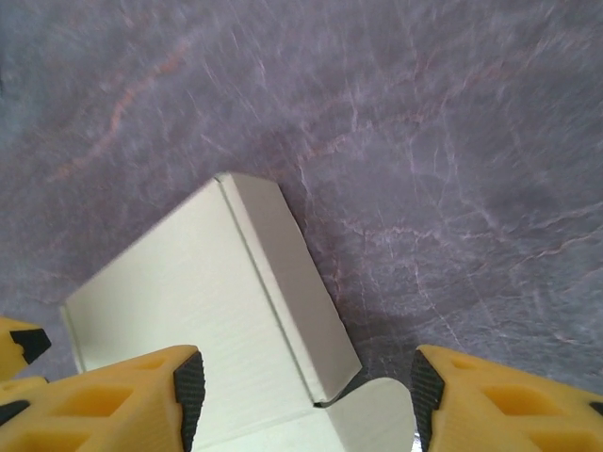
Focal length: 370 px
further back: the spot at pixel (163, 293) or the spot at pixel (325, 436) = the spot at pixel (163, 293)
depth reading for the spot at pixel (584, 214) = 0.131 meters
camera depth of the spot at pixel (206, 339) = 0.162 meters
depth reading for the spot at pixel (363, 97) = 0.171 meters
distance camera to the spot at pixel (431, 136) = 0.157 meters
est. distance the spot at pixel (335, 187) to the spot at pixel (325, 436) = 0.105 meters
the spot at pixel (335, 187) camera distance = 0.178 meters
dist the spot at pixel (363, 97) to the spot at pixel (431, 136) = 0.037 meters
